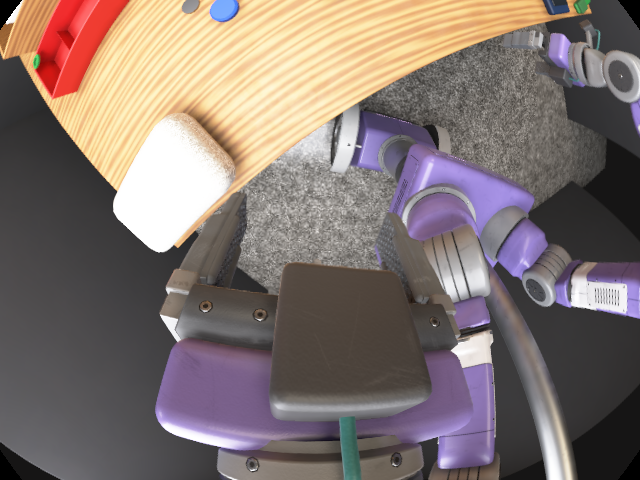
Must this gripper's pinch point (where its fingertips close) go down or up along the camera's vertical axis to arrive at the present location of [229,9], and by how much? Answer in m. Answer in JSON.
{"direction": "up", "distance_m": 0.473}

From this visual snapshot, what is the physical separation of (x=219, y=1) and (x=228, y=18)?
5.4 centimetres

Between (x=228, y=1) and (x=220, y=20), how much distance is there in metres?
0.05

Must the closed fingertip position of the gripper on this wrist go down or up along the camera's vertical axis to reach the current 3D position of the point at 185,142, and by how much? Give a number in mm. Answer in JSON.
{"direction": "up", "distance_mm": 186}

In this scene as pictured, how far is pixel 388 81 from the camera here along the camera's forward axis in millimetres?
421

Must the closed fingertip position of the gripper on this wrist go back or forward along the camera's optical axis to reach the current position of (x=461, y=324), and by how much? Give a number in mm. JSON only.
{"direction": "forward", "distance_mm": 80}

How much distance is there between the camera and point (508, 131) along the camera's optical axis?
1092mm

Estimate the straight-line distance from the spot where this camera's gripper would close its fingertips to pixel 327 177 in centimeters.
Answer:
124.7

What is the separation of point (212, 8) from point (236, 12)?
0.06 metres

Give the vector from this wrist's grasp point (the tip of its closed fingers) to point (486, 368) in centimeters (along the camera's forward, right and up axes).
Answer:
(3.1, 19.6, -16.4)

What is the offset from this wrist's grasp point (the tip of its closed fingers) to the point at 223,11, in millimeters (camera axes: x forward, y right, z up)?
(127, -202, 471)

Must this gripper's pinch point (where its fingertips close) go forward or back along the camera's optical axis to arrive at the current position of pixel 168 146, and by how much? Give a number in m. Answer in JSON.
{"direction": "forward", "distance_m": 0.218}

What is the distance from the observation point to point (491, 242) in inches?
17.30

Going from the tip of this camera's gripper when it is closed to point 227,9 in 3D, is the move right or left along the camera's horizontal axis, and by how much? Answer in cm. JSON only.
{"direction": "left", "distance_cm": 19.3}

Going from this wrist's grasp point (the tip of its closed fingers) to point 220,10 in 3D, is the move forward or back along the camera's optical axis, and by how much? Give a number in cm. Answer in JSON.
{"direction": "forward", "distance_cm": 12.4}

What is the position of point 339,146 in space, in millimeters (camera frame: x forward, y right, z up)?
(890, 80, 383)

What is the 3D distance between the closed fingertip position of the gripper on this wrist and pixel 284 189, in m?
1.29

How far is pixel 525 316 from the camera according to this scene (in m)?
1.09

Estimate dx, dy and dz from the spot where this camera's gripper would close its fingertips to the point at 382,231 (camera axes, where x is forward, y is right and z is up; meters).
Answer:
(0.000, 0.047, -0.009)

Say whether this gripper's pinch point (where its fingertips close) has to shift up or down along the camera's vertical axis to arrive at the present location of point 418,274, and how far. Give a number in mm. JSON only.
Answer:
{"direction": "down", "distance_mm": 32}
